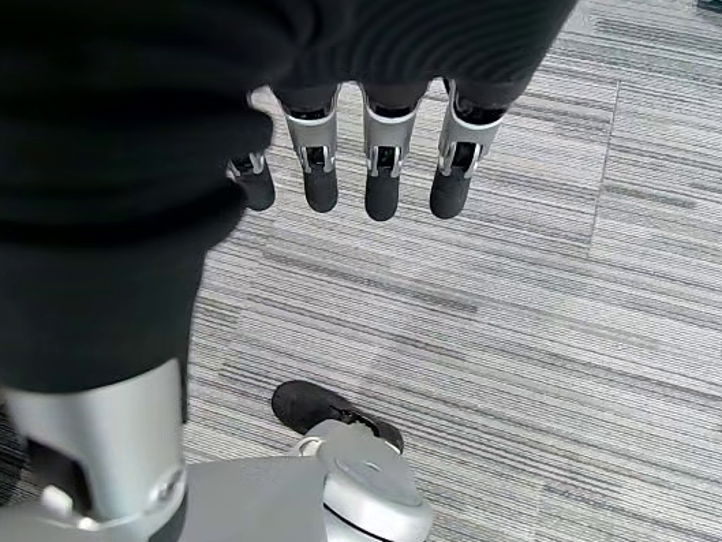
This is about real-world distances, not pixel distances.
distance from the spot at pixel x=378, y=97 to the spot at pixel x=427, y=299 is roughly 18.5 inches
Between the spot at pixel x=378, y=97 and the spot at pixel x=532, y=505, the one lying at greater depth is the spot at pixel x=532, y=505.
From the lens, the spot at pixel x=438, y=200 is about 7.0 inches away.
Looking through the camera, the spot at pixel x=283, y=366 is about 22.7 inches away.
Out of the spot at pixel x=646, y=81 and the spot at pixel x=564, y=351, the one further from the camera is the spot at pixel x=646, y=81.
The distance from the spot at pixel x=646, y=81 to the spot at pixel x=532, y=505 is 24.2 inches.
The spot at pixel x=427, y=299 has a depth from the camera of 23.3 inches.
